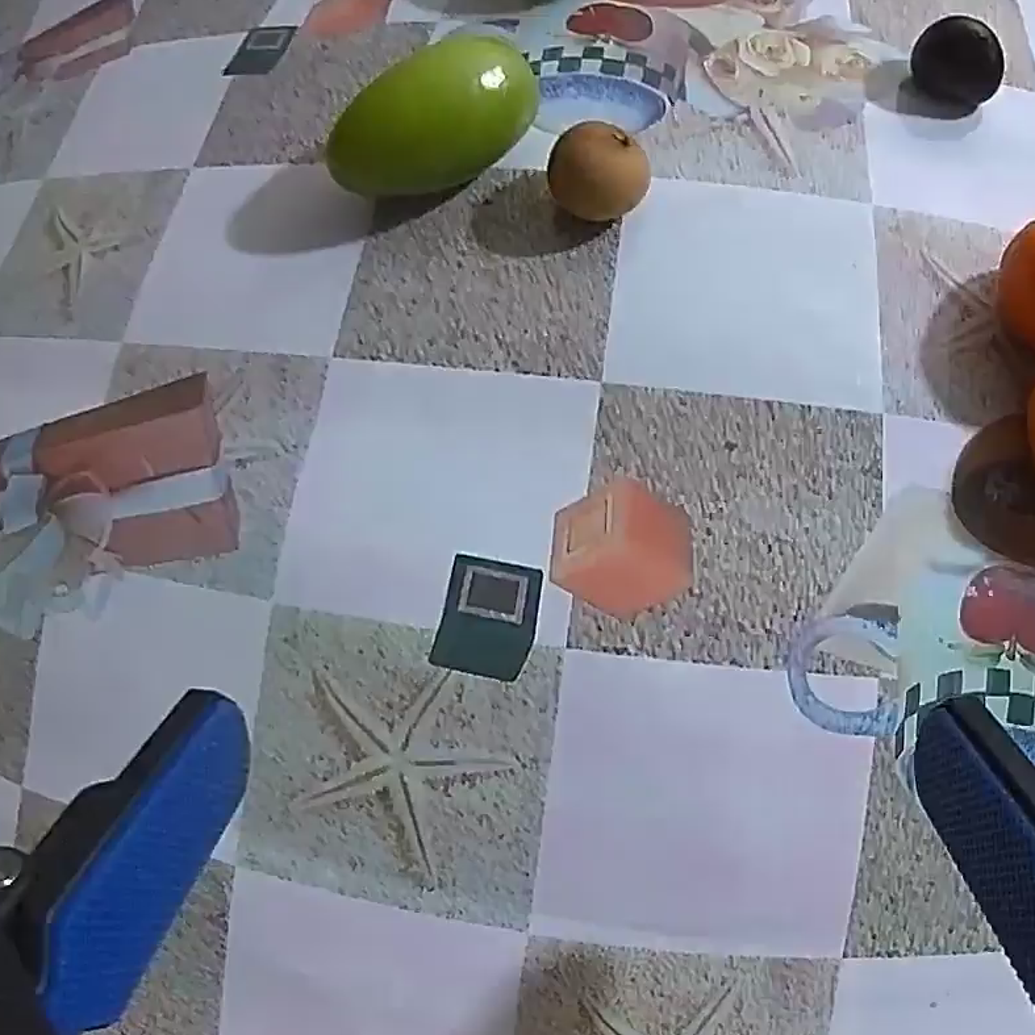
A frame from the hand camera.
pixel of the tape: no tape visible
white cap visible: false
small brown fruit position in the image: (597,170)
